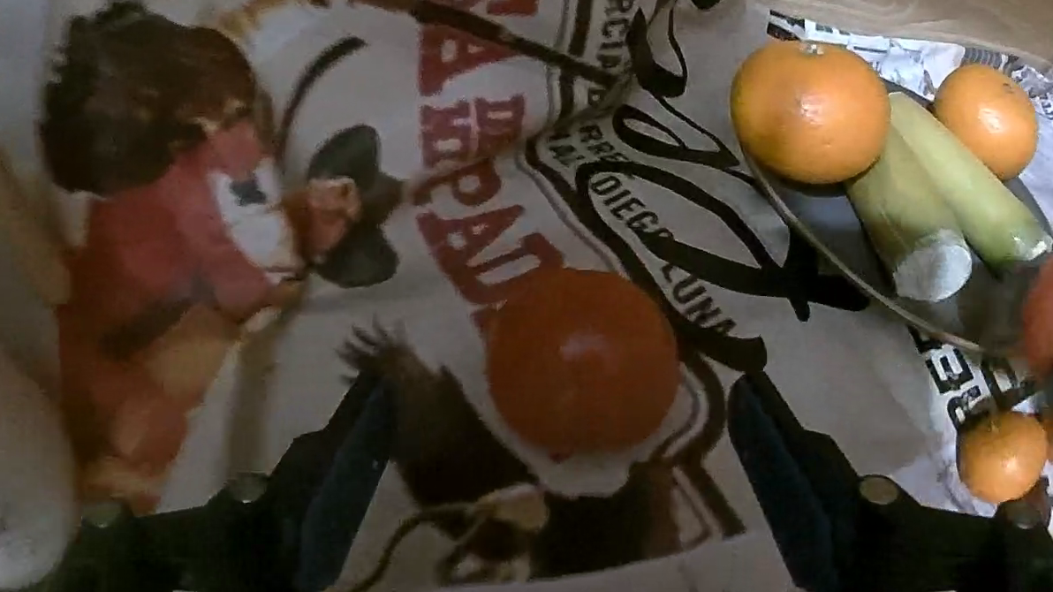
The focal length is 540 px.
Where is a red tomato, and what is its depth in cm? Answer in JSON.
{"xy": [584, 355], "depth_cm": 12.0}
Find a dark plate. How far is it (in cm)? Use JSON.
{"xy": [976, 315], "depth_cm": 16.9}
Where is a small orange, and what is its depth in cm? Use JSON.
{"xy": [809, 108], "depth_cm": 16.5}
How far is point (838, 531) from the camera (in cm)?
6.4
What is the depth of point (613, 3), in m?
0.18
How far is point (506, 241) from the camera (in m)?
0.18
